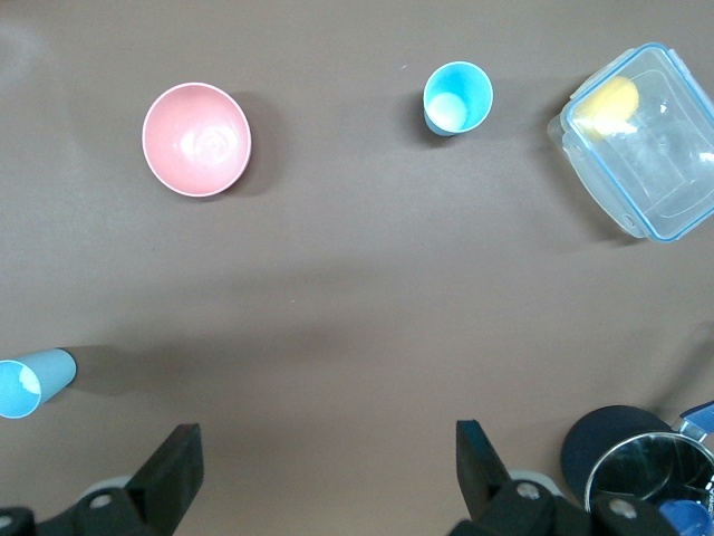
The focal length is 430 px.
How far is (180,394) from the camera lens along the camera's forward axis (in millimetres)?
618

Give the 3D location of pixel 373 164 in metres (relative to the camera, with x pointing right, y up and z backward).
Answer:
(0.018, 0.138, -0.566)

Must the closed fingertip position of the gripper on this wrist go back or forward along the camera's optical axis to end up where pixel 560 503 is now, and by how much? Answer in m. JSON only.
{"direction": "back", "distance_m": 0.063}

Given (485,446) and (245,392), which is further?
(245,392)

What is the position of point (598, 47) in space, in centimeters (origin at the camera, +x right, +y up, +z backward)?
(30.0, 27.9, -53.7)

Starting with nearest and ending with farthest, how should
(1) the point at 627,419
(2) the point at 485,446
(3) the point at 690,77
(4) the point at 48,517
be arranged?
(2) the point at 485,446
(3) the point at 690,77
(1) the point at 627,419
(4) the point at 48,517

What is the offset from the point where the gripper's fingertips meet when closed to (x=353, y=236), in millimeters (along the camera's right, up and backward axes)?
(2, 105, -416)

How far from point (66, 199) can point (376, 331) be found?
463 millimetres

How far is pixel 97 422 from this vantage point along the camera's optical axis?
24.76 inches

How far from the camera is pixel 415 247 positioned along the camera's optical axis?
57.8cm

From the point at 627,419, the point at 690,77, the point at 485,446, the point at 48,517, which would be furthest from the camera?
the point at 48,517

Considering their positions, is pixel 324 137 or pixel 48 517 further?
pixel 48 517

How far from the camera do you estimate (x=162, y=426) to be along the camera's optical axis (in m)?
0.63

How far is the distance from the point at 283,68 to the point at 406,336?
38.9 cm

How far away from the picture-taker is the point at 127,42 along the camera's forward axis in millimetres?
558

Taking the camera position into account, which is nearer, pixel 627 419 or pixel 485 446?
pixel 485 446

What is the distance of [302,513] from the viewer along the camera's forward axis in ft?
2.09

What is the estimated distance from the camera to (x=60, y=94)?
1.868 feet

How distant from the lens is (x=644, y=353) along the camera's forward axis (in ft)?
1.92

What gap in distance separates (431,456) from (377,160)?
421mm

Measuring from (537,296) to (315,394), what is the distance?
0.34 m

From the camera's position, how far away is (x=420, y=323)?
591 millimetres

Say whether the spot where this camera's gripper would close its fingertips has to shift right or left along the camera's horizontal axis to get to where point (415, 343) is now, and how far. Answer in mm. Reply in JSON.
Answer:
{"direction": "right", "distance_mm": 88}

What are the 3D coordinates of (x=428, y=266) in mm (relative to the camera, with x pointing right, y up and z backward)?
(93, 5, -581)

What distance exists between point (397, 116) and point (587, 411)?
482 millimetres

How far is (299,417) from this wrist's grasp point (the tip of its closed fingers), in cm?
48.2

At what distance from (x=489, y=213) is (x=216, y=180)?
1.176 feet
